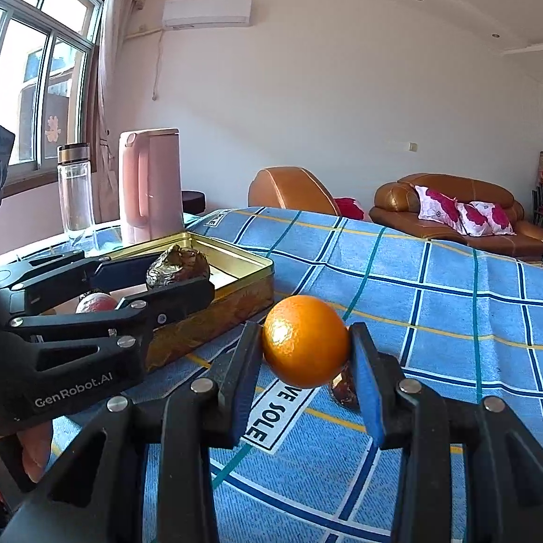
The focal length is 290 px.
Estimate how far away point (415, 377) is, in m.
0.228
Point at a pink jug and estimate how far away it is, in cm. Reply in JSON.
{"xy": [149, 153], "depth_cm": 42.7}
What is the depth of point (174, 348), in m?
0.234
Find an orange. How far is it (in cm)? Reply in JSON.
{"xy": [306, 338], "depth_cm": 10.2}
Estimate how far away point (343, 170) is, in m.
2.633
